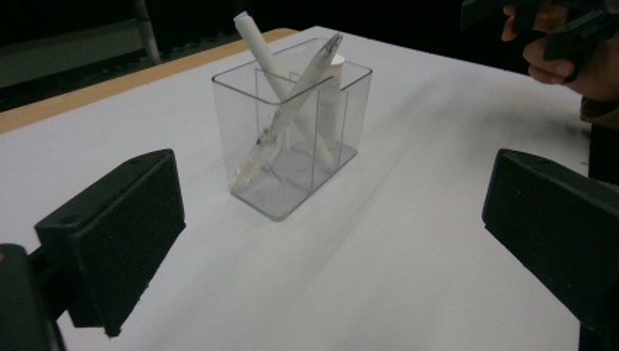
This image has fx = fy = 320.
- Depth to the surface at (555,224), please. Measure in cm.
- Around 6.9 cm.
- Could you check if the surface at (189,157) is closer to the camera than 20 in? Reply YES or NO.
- YES.
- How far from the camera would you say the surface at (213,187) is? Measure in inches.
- 10.9 in.
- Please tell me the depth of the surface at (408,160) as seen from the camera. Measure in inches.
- The depth is 12.6 in.
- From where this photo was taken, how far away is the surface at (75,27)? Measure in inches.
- The surface at (75,27) sits about 56.1 in away.
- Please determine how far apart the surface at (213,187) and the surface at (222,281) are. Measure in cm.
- ~9.5 cm
